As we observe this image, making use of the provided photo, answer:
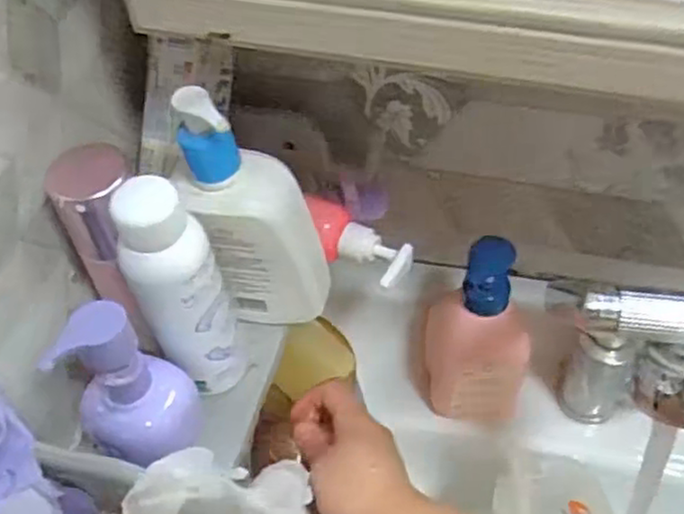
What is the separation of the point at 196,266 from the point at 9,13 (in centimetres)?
16.1

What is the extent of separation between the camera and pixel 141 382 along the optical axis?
420 mm

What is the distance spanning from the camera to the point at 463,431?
2.036ft

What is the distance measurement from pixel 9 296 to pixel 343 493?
22.7cm

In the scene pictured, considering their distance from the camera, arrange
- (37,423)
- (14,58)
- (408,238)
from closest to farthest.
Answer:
(14,58), (37,423), (408,238)

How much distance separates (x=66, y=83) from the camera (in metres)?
0.428

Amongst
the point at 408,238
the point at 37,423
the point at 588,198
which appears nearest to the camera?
the point at 37,423

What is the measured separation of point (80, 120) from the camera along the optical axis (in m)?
0.440

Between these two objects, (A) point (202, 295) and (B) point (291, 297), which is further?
(B) point (291, 297)

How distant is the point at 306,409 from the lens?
515mm

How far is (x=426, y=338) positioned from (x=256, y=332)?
0.171m

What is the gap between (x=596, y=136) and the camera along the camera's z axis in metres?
0.514

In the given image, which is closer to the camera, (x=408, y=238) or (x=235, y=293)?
(x=235, y=293)

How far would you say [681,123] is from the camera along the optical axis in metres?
0.485

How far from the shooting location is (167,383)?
1.414ft

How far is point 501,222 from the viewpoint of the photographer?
61.6cm

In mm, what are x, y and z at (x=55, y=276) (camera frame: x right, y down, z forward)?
(-176, 12, 451)

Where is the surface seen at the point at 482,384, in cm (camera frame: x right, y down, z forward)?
(11.4, 10.3, 58.2)

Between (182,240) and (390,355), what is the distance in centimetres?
33.5

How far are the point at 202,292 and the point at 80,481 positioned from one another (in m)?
0.121

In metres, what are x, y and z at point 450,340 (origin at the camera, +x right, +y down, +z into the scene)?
(0.088, 0.068, 0.585)

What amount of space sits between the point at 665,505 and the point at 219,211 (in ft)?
1.627
